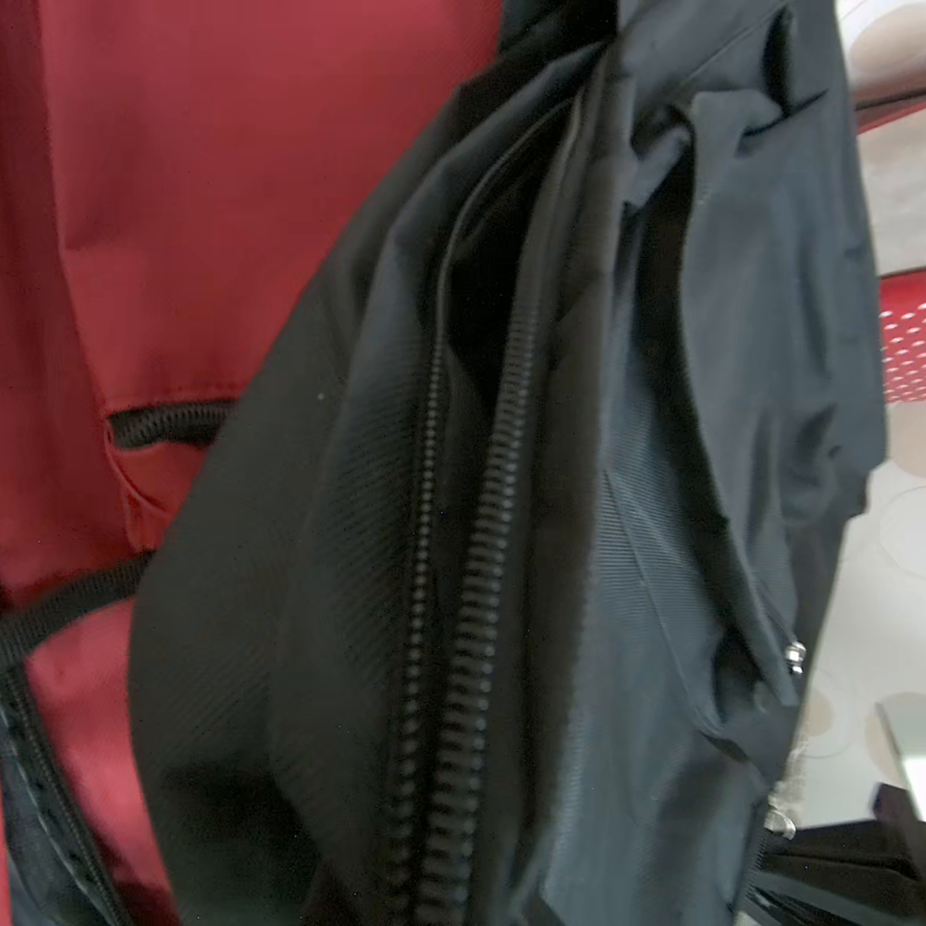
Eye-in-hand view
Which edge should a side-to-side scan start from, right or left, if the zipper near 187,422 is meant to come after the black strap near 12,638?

left

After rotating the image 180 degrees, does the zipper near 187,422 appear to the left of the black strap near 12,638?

yes

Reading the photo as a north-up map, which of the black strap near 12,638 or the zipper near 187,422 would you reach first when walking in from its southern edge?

the black strap

